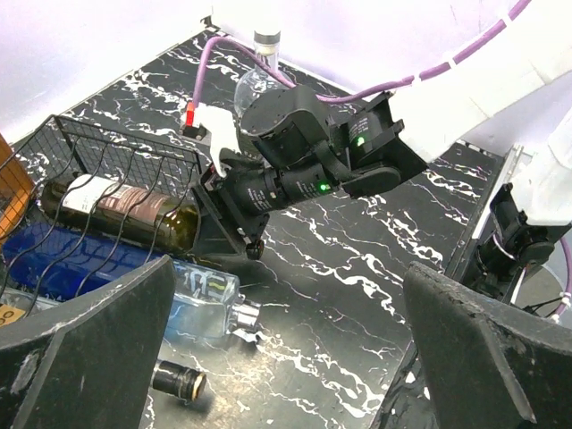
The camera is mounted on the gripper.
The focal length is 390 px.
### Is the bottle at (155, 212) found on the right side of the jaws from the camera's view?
No.

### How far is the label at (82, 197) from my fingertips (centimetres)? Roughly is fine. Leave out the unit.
43

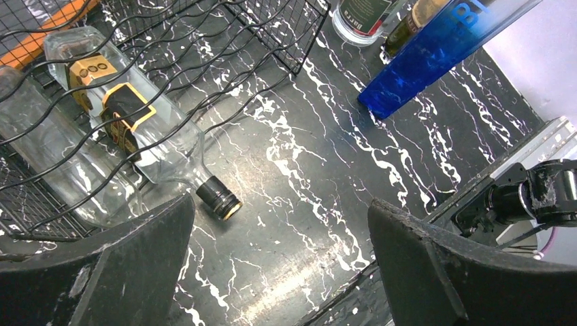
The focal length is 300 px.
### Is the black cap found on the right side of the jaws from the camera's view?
No.

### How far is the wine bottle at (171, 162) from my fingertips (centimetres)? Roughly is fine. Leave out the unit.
21

